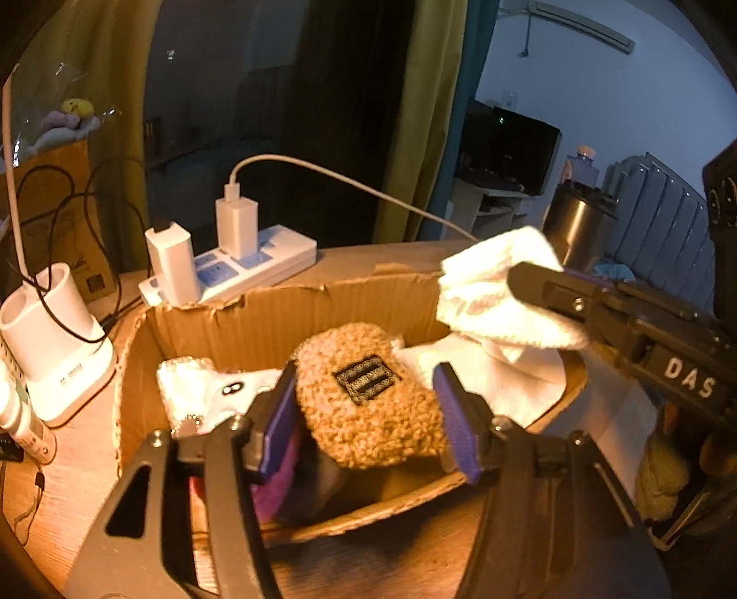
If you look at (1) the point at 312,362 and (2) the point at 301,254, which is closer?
(1) the point at 312,362

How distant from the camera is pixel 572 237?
248 mm

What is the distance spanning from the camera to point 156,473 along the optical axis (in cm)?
4.7

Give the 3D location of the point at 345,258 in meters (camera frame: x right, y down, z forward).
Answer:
(-0.026, -0.050, 0.349)

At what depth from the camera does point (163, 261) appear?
0.162 metres

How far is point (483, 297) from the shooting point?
4.51 inches

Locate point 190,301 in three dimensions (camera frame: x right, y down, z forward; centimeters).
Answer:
(-14.0, 0.3, 19.4)

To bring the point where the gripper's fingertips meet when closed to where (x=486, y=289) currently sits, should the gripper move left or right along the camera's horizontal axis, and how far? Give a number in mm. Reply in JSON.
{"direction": "right", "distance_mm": 53}

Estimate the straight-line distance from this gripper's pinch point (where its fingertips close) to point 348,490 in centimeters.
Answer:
7.4

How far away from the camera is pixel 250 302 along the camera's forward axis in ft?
0.513

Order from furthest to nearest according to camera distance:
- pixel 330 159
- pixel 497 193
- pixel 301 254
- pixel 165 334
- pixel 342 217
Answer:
pixel 497 193 > pixel 342 217 > pixel 330 159 > pixel 301 254 > pixel 165 334

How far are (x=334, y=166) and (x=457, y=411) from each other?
2.478 ft

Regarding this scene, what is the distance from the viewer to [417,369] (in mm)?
171

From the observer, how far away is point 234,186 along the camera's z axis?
236 mm

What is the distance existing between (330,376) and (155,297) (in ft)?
0.641

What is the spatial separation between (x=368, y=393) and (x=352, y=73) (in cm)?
78.4

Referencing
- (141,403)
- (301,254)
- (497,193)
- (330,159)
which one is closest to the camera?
(141,403)

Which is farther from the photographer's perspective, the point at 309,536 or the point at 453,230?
the point at 453,230

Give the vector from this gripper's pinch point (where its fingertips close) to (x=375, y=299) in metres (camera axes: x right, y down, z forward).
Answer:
(0.006, -0.034, 0.063)

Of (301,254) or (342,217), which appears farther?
(342,217)

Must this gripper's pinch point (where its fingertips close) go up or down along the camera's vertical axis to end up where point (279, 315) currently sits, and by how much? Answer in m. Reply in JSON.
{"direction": "up", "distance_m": 0.024}

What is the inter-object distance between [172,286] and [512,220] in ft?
5.428

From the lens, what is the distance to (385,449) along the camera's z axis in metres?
0.087

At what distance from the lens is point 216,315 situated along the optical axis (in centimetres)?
15.1

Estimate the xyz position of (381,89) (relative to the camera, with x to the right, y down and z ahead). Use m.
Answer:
(0.043, -0.597, 0.646)

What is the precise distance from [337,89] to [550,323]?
2.403 ft

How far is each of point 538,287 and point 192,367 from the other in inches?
7.14
